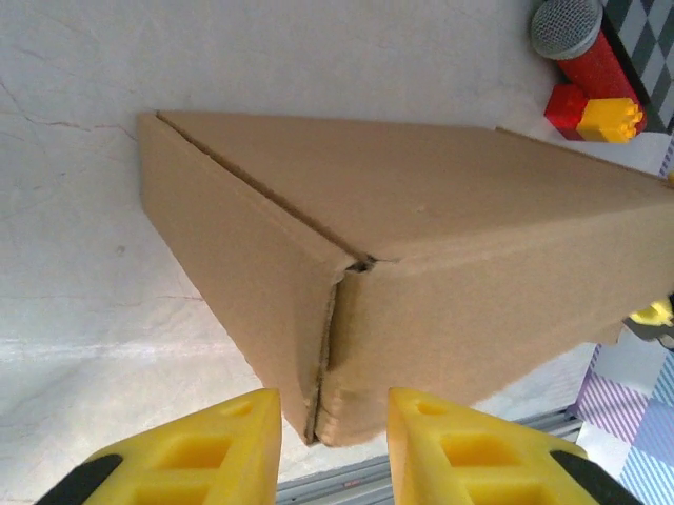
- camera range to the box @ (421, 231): 10 cm.
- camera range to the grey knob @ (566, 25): 32 cm.
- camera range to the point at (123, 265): 21 cm.
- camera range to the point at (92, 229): 20 cm.
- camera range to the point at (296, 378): 10 cm.
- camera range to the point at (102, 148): 19 cm.
